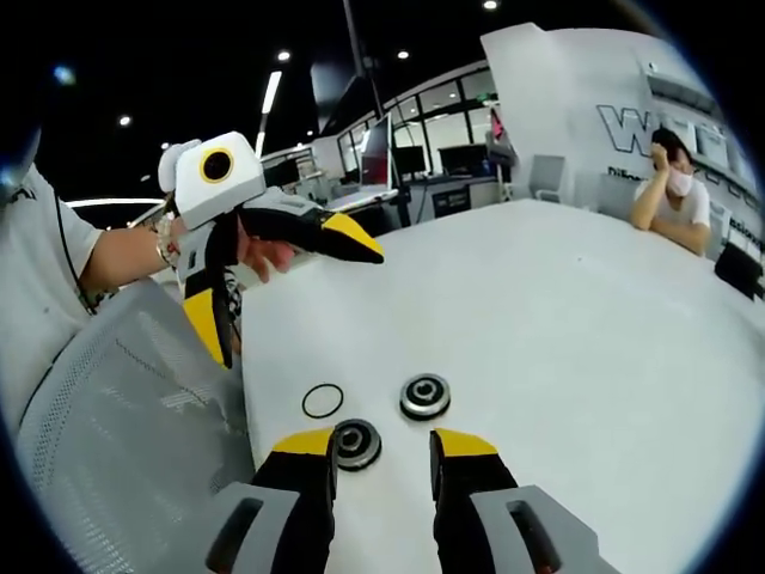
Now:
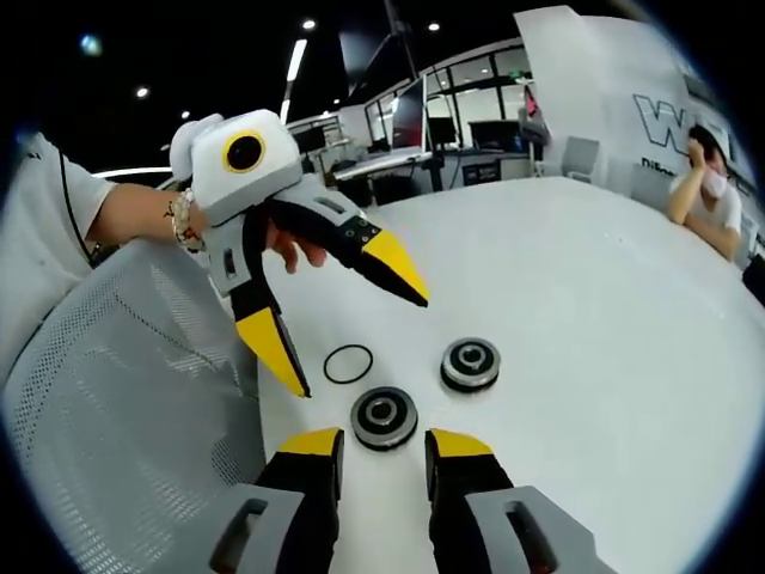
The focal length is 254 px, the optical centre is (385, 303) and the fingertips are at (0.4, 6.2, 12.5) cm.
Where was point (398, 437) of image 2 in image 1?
[366, 459]
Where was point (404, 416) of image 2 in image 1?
[368, 443]
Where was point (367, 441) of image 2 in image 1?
[340, 463]
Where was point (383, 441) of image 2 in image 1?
[353, 463]
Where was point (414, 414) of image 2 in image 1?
[377, 440]
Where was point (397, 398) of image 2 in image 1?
[363, 428]
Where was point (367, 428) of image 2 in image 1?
[339, 453]
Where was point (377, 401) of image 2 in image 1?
[346, 431]
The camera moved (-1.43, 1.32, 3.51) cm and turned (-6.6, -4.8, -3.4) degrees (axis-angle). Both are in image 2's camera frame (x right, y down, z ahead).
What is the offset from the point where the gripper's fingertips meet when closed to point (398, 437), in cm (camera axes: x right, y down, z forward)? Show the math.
Same point in image 1: (366, 459)
Lens distortion: too large to triangulate
Depth ≈ 13.3 cm
Right of the camera ≈ 0.8 cm
Down from the camera ≈ 7.8 cm
From the fingertips = (right, down, depth) − fingertips = (0.8, 7.8, 13.3) − (0.4, 6.2, 12.5) = (0.4, 1.6, 0.8) cm
Between the fingers? maybe
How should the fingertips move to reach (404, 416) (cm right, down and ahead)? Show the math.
Same point in image 1: (368, 443)
Lens distortion: too large to triangulate
Depth ≈ 14.1 cm
Right of the camera ≈ 1.1 cm
Down from the camera ≈ 6.8 cm
From the fingertips = (right, down, depth) − fingertips = (1.1, 6.8, 14.1) − (0.4, 6.2, 12.5) = (0.7, 0.6, 1.6) cm
Between the fingers? no
